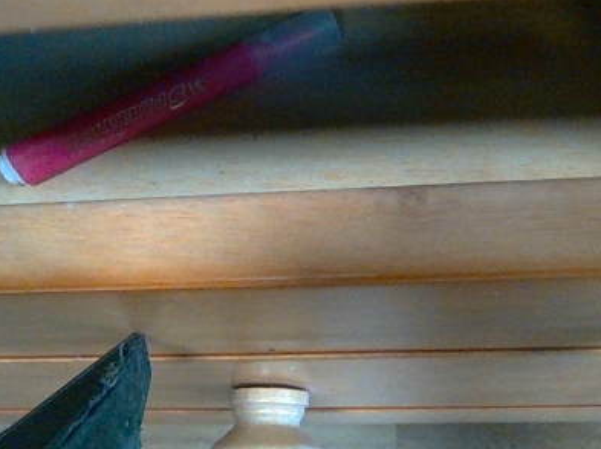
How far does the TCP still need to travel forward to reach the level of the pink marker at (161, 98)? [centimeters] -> 12.6 centimeters
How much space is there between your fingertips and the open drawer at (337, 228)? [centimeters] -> 2.9 centimeters
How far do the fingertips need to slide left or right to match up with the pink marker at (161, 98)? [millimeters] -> 69 millimeters to the left
